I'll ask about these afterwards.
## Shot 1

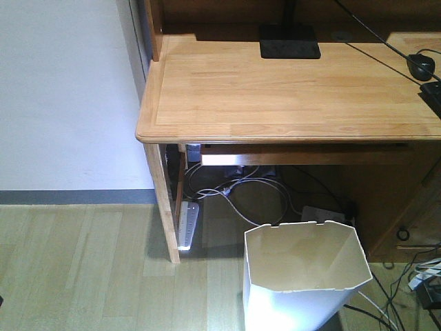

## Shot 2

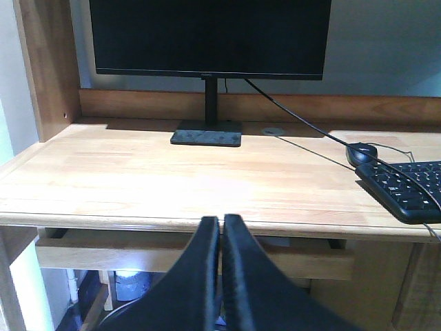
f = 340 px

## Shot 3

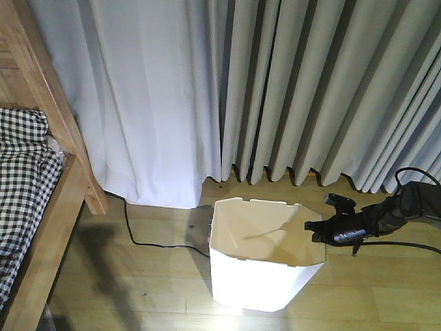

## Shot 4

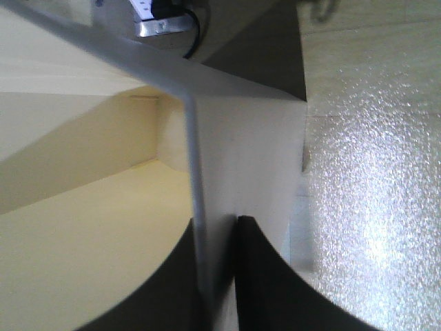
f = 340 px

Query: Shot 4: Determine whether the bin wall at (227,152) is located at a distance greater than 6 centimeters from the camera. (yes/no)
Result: Yes
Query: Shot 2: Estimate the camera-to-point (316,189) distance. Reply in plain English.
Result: The camera is separated from point (316,189) by 63.0 centimeters.
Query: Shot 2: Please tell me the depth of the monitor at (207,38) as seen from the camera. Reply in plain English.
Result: The z-distance from the camera to the monitor at (207,38) is 79.2 centimeters.
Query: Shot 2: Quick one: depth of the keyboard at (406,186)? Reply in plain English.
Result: In camera coordinates, the keyboard at (406,186) has a depth of 58.7 centimeters.
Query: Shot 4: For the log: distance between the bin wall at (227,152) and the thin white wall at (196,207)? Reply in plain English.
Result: As the crow flies, the bin wall at (227,152) to the thin white wall at (196,207) is 2.4 centimeters.
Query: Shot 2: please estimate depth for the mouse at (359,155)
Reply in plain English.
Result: Measured from the camera, the mouse at (359,155) is 72.8 centimeters away.
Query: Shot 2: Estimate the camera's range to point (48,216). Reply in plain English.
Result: The depth of point (48,216) is 53.7 centimeters.
